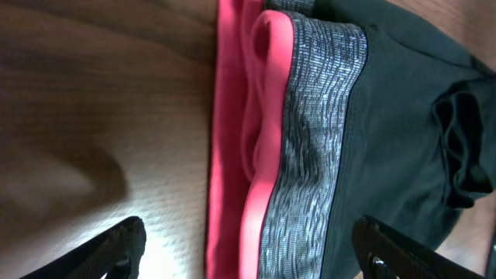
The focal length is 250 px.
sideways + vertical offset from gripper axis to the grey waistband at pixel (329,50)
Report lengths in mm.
right 33 mm; up 60 mm
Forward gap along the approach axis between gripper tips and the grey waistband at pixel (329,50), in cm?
3.8 cm
